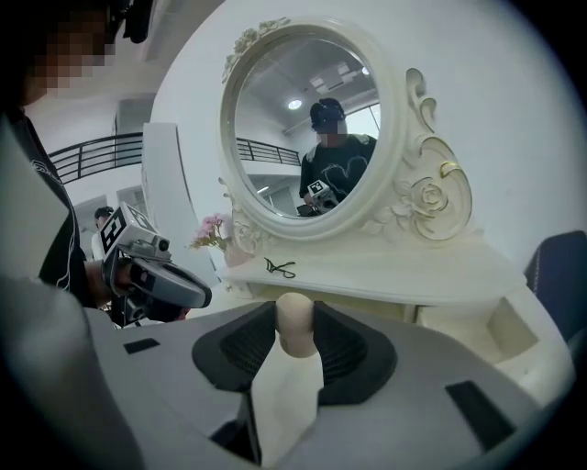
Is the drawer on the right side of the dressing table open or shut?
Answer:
The drawer on the right is open.
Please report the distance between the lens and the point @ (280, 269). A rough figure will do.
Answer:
31 cm
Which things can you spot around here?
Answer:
Oval mirror, white dressing table, pink flowers, small black item, beige sponge-like object, grippers, people, railing, dark blue chair
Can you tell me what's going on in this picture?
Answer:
A gripper holds a small beige object in front of an ornate white dressing table, while a person holding another gripper device stands to the left and someone in a dark cap is reflected in the mirror.
